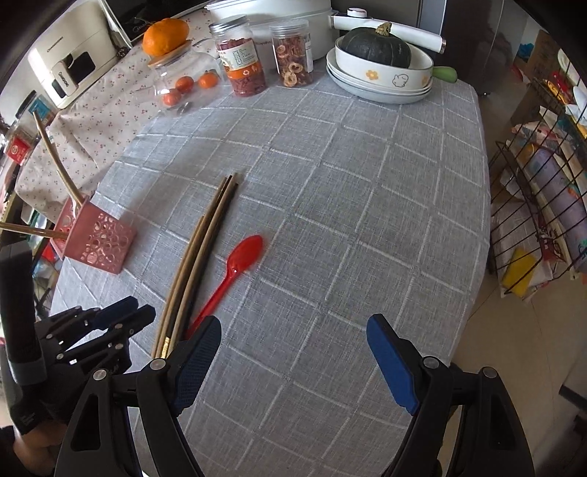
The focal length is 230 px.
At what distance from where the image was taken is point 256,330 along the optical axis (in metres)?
0.20

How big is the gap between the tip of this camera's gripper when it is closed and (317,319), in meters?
0.07

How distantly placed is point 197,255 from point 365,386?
216 mm

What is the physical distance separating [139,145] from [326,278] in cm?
40.7

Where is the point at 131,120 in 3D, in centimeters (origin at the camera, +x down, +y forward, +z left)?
(-38.1, 41.3, 45.1)

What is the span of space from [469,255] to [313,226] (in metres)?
0.18

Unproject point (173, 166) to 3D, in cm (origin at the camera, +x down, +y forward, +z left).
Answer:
(-13.4, 27.5, 17.7)

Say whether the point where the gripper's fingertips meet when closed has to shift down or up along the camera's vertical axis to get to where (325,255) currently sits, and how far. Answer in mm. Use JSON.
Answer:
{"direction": "up", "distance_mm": 39}

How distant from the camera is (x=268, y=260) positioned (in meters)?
0.22

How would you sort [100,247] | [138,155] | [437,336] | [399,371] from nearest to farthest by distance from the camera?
[399,371] < [437,336] < [100,247] < [138,155]

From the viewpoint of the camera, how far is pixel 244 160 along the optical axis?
0.845 feet

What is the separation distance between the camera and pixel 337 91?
27.8 centimetres

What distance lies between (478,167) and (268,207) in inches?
11.36

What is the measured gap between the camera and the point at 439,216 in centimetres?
20.7

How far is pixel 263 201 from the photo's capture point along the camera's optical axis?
23.8cm

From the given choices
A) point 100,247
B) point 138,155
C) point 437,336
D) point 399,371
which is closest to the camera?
point 399,371

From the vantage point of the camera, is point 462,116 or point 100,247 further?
point 462,116

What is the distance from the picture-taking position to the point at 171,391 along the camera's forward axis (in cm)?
6.1

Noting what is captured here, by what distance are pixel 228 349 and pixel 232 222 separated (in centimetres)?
13.2

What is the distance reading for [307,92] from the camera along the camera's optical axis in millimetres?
284

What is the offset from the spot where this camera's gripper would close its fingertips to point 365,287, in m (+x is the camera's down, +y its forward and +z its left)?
(-0.010, 0.072, -0.064)

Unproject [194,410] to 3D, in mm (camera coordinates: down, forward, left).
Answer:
(163, 185, 107)

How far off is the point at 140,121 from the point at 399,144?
0.64 metres

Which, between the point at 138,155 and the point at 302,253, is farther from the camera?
the point at 138,155

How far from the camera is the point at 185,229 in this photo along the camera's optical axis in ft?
0.79

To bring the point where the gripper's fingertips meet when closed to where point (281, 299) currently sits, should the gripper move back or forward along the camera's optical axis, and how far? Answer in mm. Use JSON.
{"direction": "forward", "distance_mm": 78}

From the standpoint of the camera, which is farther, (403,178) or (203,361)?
(403,178)
